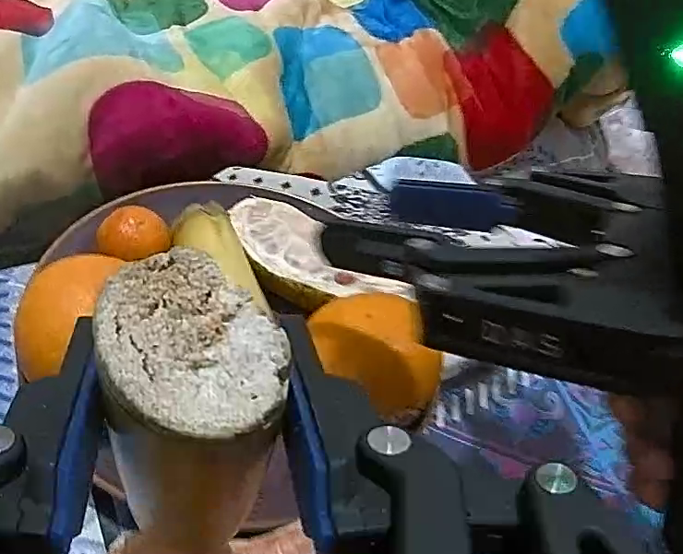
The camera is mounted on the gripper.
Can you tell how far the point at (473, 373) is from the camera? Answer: 29.8 centimetres
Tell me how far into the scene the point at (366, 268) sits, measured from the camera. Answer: 19.5 centimetres
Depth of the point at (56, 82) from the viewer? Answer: 36.9 centimetres
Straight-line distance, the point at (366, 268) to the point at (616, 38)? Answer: 11.2 centimetres
